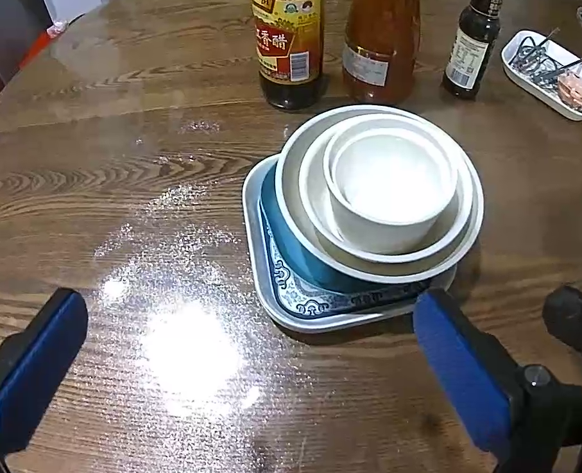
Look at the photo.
Guess how far the white tray at (550,75) is from the lens.
1. 124.9 centimeters 2. 70.1 centimeters 3. 39.3 centimeters 4. 222.8 centimeters
=> 3
Guess how far the vinegar bottle at (287,16) is from the lens.
1. 17.5 centimeters 2. 44.9 centimeters 3. 11.0 centimeters 4. 28.1 centimeters
=> 4
Guess how far the rectangular blue-patterned plate at (306,299) is from the lens.
1. 18.3 centimeters 2. 27.3 centimeters
=> 2
Guess how far the wider bowl at (382,242) is from the lens.
1. 22.7 centimeters 2. 2.1 centimeters 3. 10.3 centimeters 4. 4.7 centimeters
=> 1
Guess how far the surface at (249,47) is from the lens.
1. 166.3 centimeters 2. 43.6 centimeters 3. 85.1 centimeters 4. 22.3 centimeters
=> 2
Guess how far the small dark bottle at (473,35) is from the lens.
1. 32.0 centimeters 2. 14.8 centimeters 3. 6.9 centimeters
=> 1
ok so the broad shallow bowl at (459,247) and the red sauce jar at (382,16), which one is further away from the camera in this shot
1. the red sauce jar 2. the broad shallow bowl
=> 1
depth of the surface at (563,266)
1. 17.0 centimeters 2. 29.0 centimeters 3. 10.0 centimeters 4. 49.3 centimeters
=> 2
